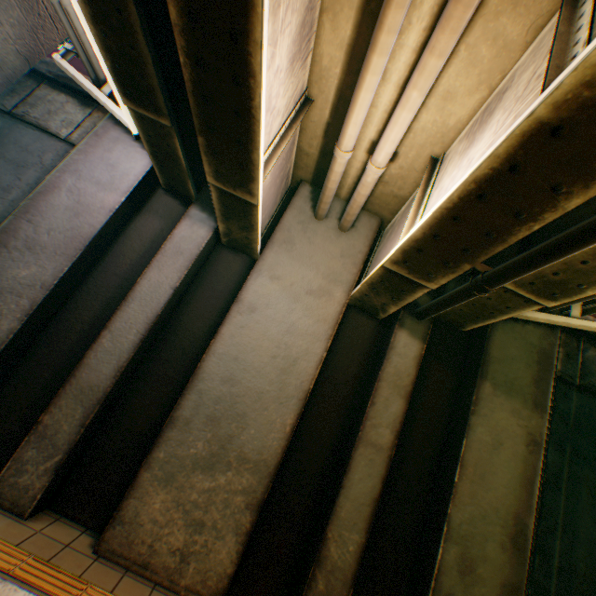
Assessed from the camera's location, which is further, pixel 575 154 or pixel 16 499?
pixel 16 499

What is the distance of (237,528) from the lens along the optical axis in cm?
355

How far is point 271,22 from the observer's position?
2178 millimetres

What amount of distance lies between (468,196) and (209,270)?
149 inches

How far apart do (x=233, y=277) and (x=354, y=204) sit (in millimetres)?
2202

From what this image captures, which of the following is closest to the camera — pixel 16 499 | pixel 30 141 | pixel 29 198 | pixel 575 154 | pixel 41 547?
pixel 575 154

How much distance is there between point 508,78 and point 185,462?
17.3ft

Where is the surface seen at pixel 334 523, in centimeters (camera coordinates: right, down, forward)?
(45, 279, 369)

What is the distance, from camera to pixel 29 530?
3176mm

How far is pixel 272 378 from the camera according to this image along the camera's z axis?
4125mm

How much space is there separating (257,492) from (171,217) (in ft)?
14.2

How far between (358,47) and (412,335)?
3.69 metres

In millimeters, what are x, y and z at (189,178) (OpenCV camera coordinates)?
(-1661, -1832, 4562)

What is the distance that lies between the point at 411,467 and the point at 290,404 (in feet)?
6.74

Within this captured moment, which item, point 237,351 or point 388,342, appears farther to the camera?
point 388,342

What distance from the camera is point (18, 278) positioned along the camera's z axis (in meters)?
4.05

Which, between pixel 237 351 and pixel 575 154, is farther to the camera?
pixel 237 351

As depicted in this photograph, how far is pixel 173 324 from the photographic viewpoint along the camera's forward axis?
14.8 ft

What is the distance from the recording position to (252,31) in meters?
1.83

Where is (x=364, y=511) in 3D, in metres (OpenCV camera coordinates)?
(0.84, 2.70, 3.77)

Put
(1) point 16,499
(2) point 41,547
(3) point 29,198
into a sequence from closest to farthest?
1. (2) point 41,547
2. (1) point 16,499
3. (3) point 29,198

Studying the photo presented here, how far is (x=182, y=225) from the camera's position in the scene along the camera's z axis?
4.61 metres

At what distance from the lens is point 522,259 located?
2.78m
